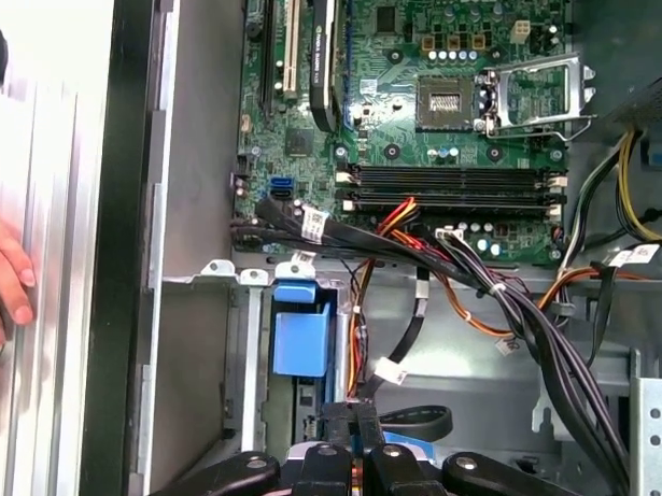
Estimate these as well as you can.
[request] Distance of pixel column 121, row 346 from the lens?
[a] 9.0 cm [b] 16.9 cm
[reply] b
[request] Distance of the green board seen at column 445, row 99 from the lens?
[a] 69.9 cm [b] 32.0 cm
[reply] b
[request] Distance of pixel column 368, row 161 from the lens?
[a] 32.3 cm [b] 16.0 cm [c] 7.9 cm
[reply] a
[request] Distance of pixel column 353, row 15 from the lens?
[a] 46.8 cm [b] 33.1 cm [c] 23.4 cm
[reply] b
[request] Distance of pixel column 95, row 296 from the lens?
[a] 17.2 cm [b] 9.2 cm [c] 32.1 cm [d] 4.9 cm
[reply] a
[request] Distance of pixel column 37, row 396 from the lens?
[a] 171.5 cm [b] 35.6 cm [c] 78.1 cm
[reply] b
